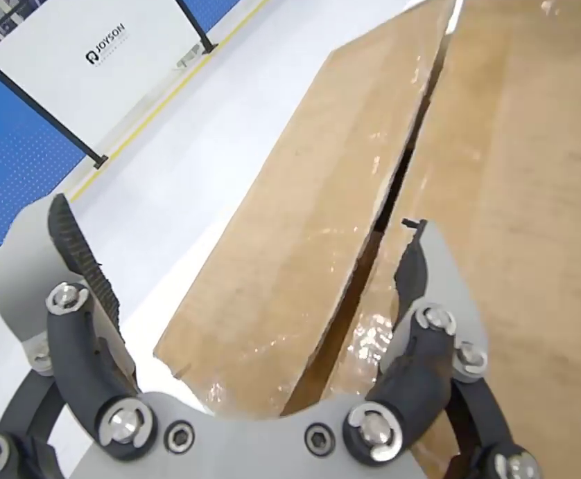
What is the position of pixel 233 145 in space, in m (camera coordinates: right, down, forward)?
(-0.317, -0.535, 1.832)

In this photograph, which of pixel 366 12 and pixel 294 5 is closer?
pixel 366 12

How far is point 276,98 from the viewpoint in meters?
1.913

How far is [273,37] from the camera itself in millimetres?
2430

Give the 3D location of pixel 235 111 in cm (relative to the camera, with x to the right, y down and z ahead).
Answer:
(-34.5, -81.9, 203.6)

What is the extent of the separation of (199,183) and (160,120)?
1106mm

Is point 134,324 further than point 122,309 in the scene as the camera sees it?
No

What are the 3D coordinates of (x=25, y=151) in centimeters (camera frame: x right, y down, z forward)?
(-194.8, -63.6, 213.9)

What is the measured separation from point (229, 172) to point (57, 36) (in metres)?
1.738

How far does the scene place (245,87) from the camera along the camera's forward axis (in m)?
2.169

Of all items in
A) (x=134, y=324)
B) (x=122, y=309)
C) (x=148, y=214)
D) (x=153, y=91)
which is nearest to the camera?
(x=134, y=324)

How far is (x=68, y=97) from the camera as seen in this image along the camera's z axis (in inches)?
86.96

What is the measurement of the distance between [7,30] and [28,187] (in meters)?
1.109

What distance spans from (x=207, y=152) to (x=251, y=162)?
390 mm

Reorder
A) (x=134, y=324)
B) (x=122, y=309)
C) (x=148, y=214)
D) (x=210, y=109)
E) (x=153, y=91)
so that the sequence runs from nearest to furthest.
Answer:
(x=134, y=324) → (x=122, y=309) → (x=148, y=214) → (x=210, y=109) → (x=153, y=91)

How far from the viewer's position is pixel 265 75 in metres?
2.139

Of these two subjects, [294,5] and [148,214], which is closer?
[148,214]

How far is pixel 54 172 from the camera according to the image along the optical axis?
233.5cm

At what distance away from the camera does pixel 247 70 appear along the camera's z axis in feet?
7.528

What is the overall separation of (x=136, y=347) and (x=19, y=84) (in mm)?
2575

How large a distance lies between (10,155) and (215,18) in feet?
6.911

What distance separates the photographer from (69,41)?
2.068 metres

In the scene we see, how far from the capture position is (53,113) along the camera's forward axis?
7.149 feet
